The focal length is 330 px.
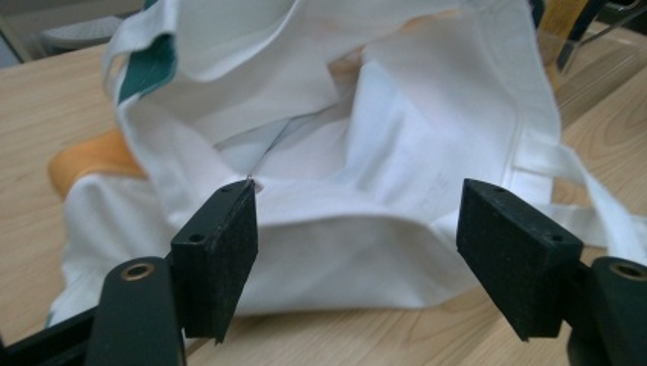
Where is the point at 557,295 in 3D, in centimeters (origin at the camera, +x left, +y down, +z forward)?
(-4.9, 2.4, 7.0)

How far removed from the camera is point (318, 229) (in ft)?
0.539

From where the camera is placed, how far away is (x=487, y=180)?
0.769 ft

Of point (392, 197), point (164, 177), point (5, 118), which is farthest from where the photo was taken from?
point (5, 118)

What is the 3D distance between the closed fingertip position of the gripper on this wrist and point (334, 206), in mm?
49

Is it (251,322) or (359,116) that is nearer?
(251,322)

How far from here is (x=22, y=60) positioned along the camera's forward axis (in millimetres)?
1089

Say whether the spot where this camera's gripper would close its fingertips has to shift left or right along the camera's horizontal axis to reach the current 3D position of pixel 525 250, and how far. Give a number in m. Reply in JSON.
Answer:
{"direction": "right", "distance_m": 0.035}

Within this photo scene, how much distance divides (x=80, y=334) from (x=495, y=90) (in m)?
0.268

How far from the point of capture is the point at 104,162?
17.2 centimetres

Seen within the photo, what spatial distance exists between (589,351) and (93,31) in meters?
1.979

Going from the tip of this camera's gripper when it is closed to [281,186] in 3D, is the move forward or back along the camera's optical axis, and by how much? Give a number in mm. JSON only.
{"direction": "forward", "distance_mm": 68}

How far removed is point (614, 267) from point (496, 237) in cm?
2.3

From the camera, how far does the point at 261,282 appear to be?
16.9 centimetres

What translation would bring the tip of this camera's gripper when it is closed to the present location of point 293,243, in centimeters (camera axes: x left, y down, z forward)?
(2.5, 2.2, 5.1)

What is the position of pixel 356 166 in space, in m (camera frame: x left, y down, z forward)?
(-0.019, -0.009, 0.191)

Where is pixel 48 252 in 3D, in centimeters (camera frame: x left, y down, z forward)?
(17.7, 4.4, 21.0)

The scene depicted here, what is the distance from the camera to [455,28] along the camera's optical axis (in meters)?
0.243

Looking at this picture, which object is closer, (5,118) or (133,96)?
(133,96)

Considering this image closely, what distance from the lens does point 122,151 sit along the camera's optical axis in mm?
181

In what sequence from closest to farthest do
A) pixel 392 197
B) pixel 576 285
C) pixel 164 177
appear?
1. pixel 576 285
2. pixel 164 177
3. pixel 392 197

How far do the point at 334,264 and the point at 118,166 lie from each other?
0.405 feet

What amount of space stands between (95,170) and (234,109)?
105 millimetres

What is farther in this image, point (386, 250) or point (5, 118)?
point (5, 118)

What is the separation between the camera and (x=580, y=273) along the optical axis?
0.222 feet

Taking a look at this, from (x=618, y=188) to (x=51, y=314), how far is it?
0.385 meters

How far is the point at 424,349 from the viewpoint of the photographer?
175mm
